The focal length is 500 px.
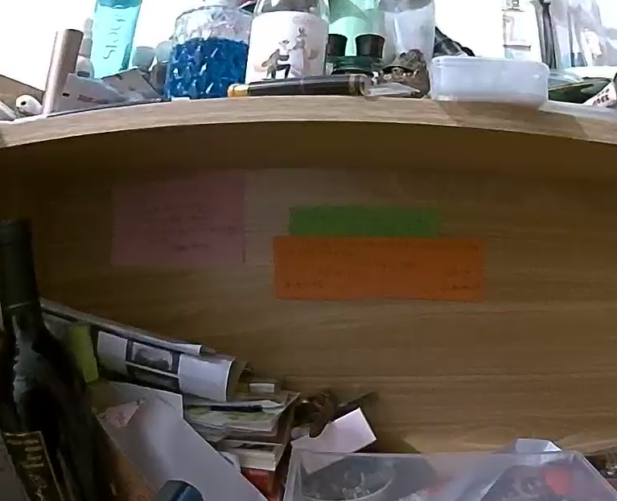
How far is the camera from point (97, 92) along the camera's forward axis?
0.30m

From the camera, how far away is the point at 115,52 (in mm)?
375

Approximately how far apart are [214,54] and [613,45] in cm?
44.9

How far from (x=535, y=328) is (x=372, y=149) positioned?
0.877 feet

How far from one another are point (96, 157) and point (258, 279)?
0.20m

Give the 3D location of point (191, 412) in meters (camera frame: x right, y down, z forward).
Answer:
(-0.098, 0.125, 0.378)

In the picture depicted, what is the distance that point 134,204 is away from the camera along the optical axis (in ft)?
1.63

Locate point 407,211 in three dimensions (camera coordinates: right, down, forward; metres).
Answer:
(0.095, -0.039, 0.477)

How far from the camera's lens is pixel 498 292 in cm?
47.3

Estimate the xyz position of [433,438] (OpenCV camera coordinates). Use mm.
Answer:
(129, 198, 484)

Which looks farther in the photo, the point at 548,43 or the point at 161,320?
the point at 161,320

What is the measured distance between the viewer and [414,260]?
0.48 meters

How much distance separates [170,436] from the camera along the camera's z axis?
0.35m

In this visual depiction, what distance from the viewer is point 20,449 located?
0.865 feet

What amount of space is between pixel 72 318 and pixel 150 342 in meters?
0.07

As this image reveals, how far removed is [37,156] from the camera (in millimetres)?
331

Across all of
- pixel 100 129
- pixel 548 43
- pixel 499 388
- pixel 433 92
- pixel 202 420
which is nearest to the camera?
pixel 433 92

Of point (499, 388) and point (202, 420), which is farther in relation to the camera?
point (499, 388)

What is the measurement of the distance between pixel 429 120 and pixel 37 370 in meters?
0.28

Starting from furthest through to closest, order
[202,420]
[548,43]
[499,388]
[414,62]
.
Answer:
[499,388], [548,43], [202,420], [414,62]

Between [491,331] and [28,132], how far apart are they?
45.0cm

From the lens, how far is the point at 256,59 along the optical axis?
0.988 ft

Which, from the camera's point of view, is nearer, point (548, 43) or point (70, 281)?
point (548, 43)
